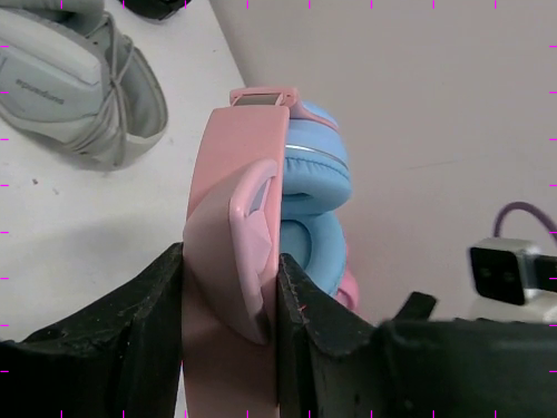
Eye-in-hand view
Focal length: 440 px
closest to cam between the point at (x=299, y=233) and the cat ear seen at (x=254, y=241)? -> the cat ear seen at (x=254, y=241)
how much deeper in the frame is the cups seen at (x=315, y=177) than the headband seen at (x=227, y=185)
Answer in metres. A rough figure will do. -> 0.10 m
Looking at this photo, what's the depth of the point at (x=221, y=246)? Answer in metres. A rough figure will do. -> 0.12 m
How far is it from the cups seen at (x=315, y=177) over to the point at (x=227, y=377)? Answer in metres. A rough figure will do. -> 0.12 m
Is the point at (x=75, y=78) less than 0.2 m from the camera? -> no
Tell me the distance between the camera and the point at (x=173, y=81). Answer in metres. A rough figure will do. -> 0.62 m
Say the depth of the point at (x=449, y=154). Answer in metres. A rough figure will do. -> 0.71 m
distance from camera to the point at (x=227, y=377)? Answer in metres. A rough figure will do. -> 0.13 m
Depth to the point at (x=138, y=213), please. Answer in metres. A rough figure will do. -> 0.46 m
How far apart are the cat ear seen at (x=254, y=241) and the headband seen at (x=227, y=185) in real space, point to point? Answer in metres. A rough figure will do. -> 0.02 m
